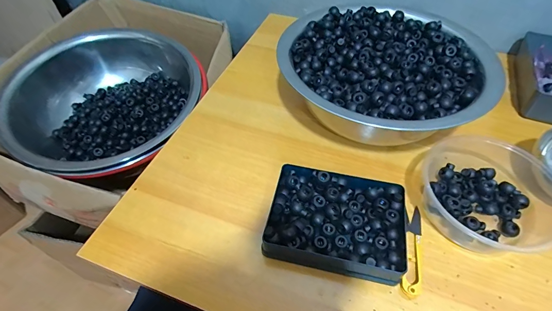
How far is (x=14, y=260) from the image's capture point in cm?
80.7

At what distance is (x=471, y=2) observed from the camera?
20.96 inches

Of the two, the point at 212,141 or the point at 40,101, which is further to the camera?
the point at 40,101

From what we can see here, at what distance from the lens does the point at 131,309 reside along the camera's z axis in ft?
1.319

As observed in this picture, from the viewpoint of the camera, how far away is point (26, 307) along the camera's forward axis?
0.740 metres

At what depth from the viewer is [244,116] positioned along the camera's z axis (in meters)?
0.477

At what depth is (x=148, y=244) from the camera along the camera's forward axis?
342 mm

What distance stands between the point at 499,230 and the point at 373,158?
0.163 metres

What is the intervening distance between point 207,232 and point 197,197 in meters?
0.050

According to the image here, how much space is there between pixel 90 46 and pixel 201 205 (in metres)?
0.437

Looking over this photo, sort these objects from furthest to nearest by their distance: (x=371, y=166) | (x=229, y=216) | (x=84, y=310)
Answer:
(x=84, y=310)
(x=371, y=166)
(x=229, y=216)

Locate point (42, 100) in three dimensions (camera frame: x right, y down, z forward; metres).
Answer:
(-0.410, -0.097, 0.540)

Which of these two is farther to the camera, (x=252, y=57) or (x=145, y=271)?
(x=252, y=57)

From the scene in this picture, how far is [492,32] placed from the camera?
55.2cm

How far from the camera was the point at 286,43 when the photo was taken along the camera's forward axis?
1.438 feet

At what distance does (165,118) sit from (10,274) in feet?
2.123

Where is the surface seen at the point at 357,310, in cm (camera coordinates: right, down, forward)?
(8.0, 15.2, 30.2)

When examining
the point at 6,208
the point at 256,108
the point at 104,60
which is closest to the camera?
the point at 256,108

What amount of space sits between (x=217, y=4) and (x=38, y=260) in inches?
31.34

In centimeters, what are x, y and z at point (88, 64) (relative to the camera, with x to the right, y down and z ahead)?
(-36.4, -17.6, 59.6)

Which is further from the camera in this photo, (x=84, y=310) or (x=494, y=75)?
(x=84, y=310)

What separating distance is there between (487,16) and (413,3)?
0.411ft

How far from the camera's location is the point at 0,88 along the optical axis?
1.685ft
